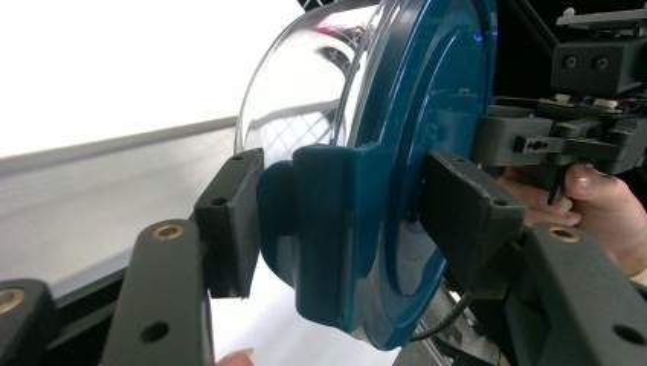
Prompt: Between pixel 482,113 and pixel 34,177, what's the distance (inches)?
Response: 13.9 inches

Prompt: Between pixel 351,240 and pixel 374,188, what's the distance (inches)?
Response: 0.6 inches

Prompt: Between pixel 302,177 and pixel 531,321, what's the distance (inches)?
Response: 2.4 inches

